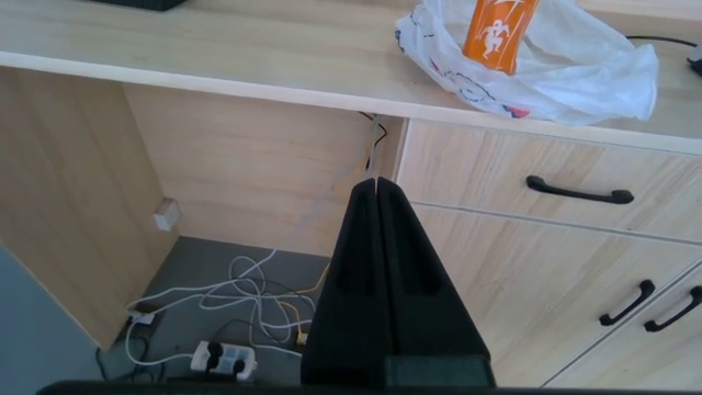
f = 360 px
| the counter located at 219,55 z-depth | 470 mm |
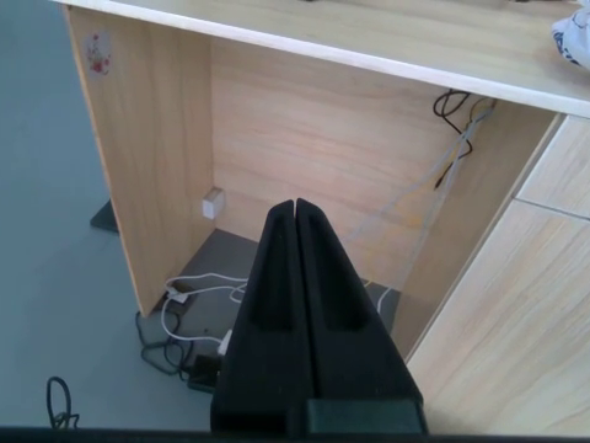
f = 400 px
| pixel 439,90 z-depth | 1012 mm |
